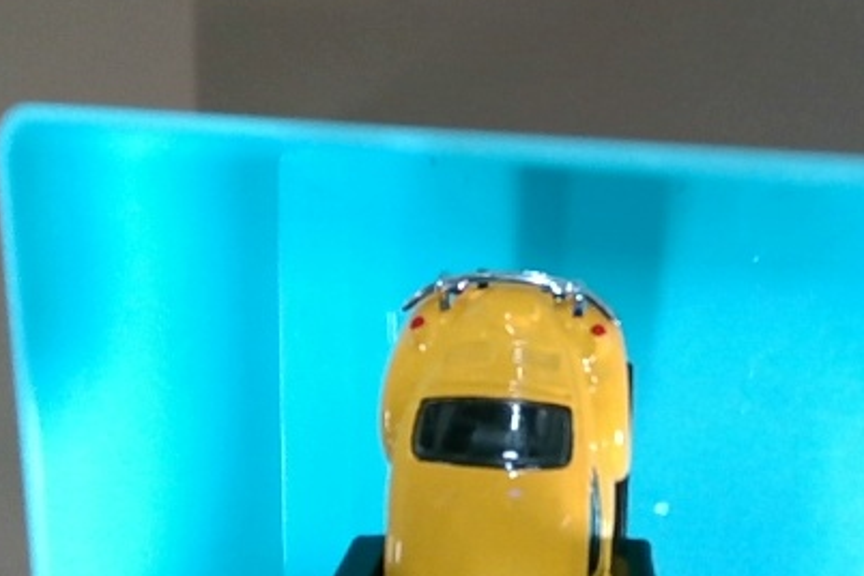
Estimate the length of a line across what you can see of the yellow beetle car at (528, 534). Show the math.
Real size ≈ 3.9 cm
Endpoints: (387, 534), (615, 534)
Apparent size = 615 - 387 = 228 px
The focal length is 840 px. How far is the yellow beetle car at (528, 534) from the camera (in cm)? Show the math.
Distance from the camera = focal length × real size / apparent size = 840 × 3.9 / 228 = 14.4 cm
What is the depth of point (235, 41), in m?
0.30
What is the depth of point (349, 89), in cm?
28.8
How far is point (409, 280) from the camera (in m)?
0.29
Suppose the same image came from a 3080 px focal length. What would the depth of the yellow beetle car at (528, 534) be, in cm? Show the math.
Distance from the camera = focal length × real size / apparent size = 3080 × 3.9 / 228 = 52.7 cm
